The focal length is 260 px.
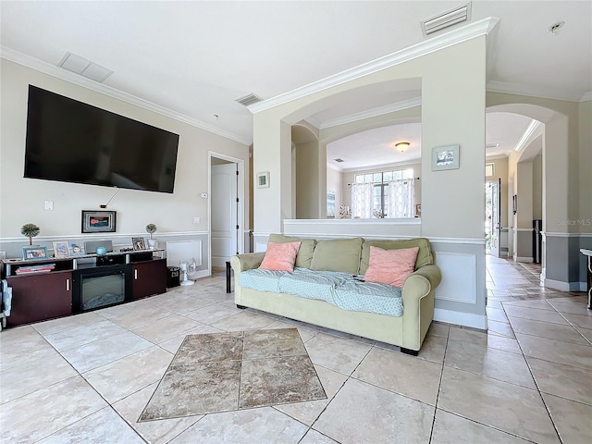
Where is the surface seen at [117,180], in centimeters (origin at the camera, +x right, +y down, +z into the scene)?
(-238, -55, 347)

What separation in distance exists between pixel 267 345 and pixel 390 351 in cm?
100

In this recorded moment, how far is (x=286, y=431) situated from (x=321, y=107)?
365cm

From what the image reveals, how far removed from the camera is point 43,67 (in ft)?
9.83

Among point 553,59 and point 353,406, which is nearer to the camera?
point 353,406

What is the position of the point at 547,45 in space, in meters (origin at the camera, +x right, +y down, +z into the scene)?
(2.60, -1.82, 2.68)

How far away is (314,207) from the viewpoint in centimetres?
518

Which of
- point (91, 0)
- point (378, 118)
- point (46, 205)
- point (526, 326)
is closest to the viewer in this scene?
point (91, 0)

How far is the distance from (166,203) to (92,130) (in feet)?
4.84

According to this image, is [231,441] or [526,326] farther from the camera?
[526,326]

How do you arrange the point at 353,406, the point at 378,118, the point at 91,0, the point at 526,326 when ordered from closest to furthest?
the point at 353,406, the point at 91,0, the point at 526,326, the point at 378,118

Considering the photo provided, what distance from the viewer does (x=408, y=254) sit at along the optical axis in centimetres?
247

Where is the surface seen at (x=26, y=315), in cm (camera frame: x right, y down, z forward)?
(-272, 95, 262)

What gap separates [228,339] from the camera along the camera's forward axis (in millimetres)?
2281

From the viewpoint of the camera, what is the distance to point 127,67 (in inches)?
121

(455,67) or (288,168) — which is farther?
(288,168)

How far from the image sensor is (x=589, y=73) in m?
3.19

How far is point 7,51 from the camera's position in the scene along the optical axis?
2746 millimetres

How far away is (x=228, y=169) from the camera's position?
5.74 meters

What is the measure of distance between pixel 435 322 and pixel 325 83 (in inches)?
123

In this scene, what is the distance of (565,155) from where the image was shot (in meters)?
3.90

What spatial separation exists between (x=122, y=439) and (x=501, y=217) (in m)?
9.30

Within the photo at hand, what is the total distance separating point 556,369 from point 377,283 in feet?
4.23
